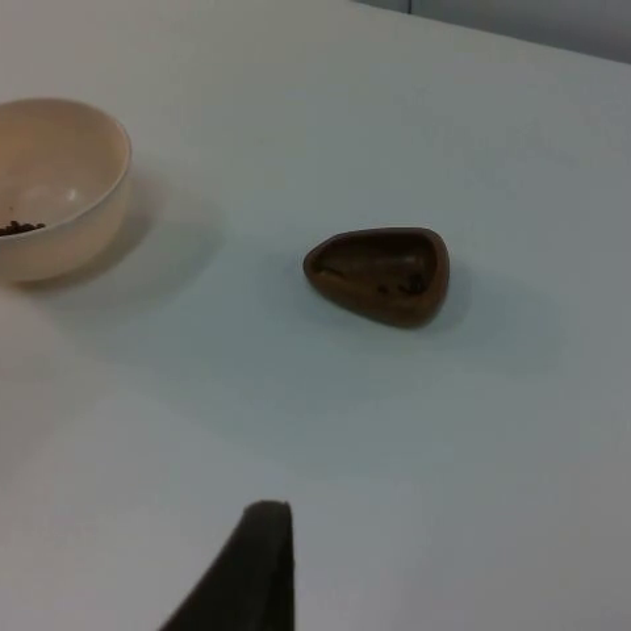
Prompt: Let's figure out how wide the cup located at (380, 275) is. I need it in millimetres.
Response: ~92mm

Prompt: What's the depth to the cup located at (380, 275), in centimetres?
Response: ~52.8cm

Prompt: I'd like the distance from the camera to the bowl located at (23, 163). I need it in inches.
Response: ~23.0in

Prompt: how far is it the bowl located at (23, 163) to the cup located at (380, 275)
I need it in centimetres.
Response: ~27.5cm

